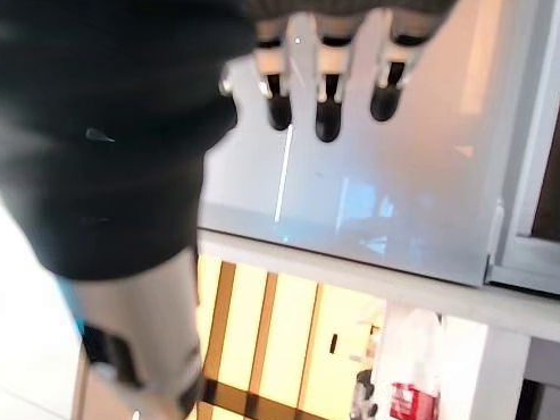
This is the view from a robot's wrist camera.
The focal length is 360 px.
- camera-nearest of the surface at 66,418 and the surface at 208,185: the surface at 208,185
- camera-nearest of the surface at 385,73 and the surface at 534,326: the surface at 385,73
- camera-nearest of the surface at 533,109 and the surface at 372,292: the surface at 372,292
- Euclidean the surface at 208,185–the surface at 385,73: 39 centimeters
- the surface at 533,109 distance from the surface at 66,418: 109 centimeters
